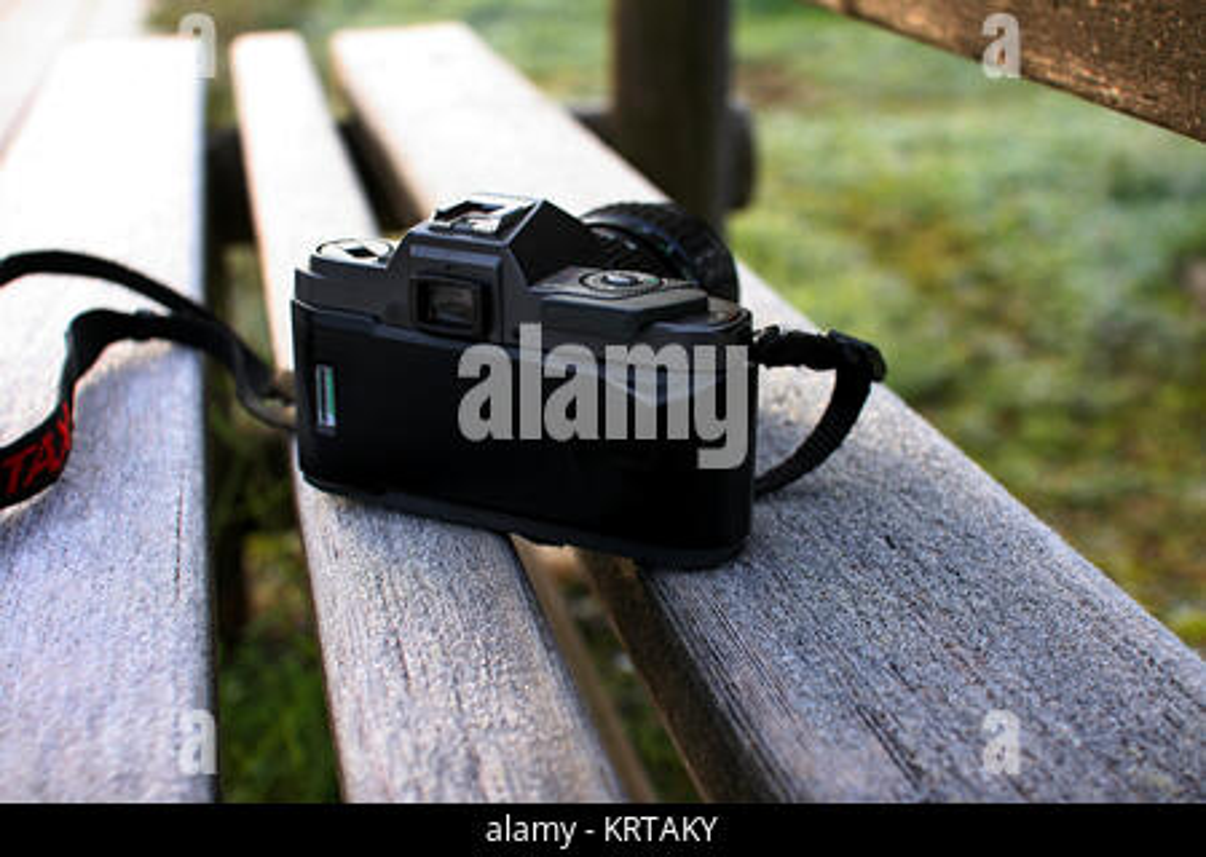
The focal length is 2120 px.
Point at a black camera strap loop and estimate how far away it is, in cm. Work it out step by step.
Position in the image: (840, 403)
Edges: (794, 480), (834, 330)
Size in pixels = √((834 - 794)² + (480 - 330)²) = 155 px
Real size ≈ 4.5 cm
Depth = focal length · real size / size in pixels = 2120 · 4.5 / 155 = 61.5 cm
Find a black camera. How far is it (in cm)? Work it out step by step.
Position in the image: (534, 378)
Edges: (293, 330), (749, 416)
Size in pixels = √((749 - 293)² + (416 - 330)²) = 464 px
Real size ≈ 12.9 cm
Depth = focal length · real size / size in pixels = 2120 · 12.9 / 464 = 58.9 cm
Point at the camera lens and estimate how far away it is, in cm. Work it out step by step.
Position in the image: (665, 245)
Edges: (582, 215), (735, 274)
Size in pixels = √((735 - 582)² + (274 - 215)²) = 164 px
Real size ≈ 5.2 cm
Depth = focal length · real size / size in pixels = 2120 · 5.2 / 164 = 67.2 cm
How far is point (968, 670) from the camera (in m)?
0.544
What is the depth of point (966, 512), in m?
0.621
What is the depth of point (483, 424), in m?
0.598
